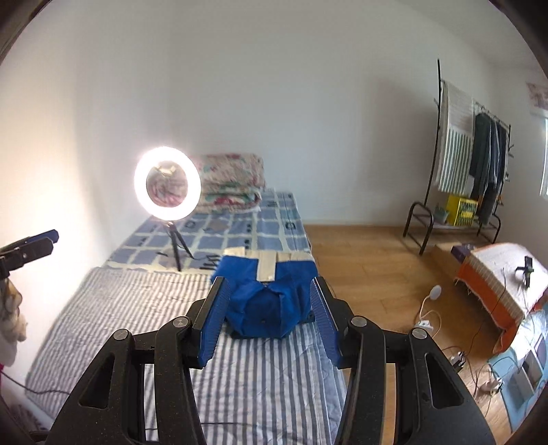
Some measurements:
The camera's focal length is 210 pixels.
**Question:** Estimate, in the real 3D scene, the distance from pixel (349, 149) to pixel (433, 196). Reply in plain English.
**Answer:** That's roughly 0.98m.

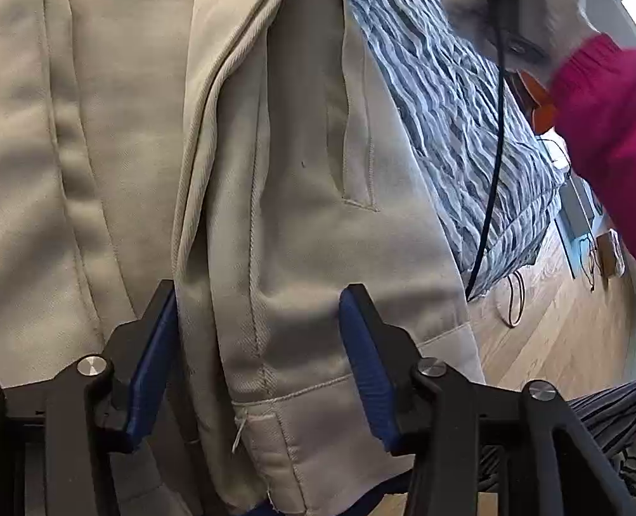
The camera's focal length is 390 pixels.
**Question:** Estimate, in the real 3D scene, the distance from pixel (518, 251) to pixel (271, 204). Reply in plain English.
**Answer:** That's roughly 0.28m.

